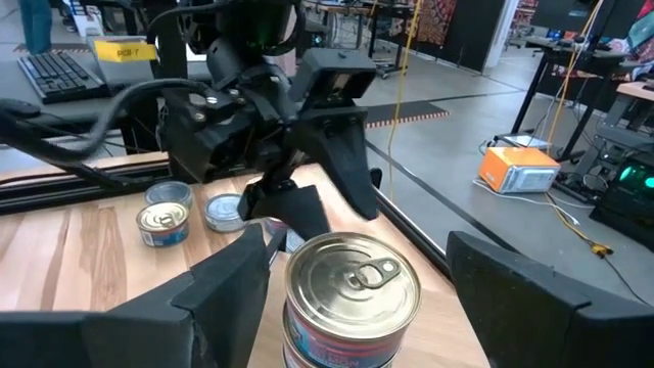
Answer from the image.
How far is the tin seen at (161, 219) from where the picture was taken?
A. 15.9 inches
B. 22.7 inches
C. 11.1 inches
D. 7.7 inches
B. 22.7 inches
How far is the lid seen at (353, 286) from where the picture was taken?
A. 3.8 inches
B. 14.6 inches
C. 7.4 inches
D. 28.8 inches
C. 7.4 inches
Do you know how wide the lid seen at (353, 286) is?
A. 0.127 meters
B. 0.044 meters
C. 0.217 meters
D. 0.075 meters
D. 0.075 meters
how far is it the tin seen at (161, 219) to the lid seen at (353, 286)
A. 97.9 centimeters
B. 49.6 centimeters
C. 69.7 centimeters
B. 49.6 centimeters
